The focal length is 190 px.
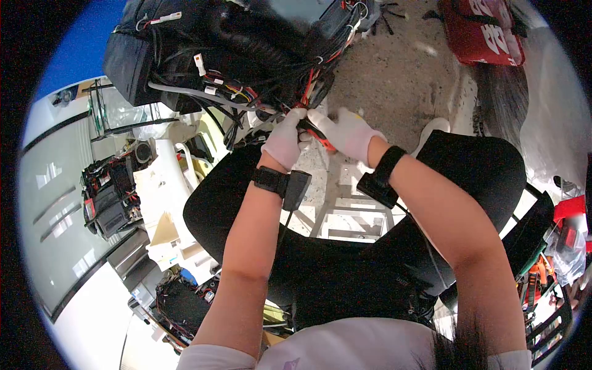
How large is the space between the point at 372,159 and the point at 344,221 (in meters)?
0.612

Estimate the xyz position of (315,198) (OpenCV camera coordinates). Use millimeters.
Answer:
(26, 16, 824)

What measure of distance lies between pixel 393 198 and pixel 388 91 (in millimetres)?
497

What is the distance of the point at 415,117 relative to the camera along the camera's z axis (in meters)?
0.569

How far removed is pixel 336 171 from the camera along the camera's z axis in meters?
0.743

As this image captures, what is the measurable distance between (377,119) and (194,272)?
0.858 metres

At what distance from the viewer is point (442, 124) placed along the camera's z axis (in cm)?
52.3

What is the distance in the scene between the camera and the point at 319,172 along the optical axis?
29.94 inches

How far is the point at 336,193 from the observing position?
2.557 feet

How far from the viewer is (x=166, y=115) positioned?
736mm

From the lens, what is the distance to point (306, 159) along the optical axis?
29.76 inches

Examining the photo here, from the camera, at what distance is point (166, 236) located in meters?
0.892

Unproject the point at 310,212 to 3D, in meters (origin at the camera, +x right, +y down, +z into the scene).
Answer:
(0.002, 0.077, 0.855)

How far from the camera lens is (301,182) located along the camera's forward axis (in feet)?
1.054

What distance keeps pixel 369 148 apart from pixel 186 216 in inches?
14.31

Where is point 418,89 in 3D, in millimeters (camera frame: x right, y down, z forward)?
(390, -379, 524)
